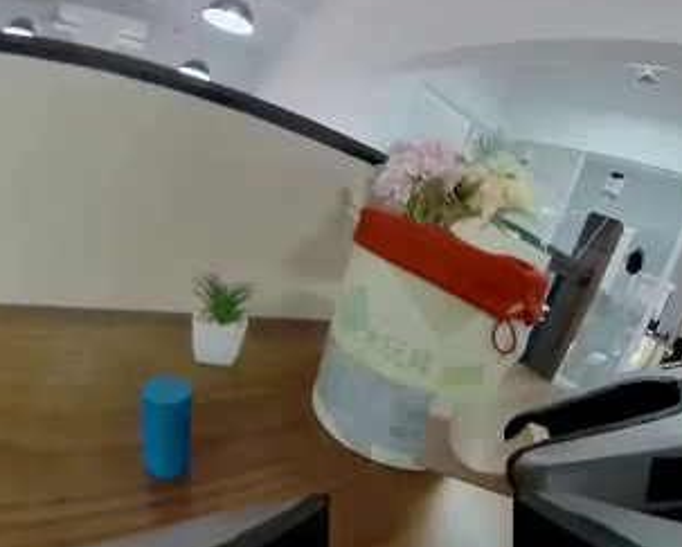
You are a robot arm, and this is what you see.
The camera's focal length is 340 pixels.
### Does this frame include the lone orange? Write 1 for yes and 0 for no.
0

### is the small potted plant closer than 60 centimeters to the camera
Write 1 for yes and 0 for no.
1

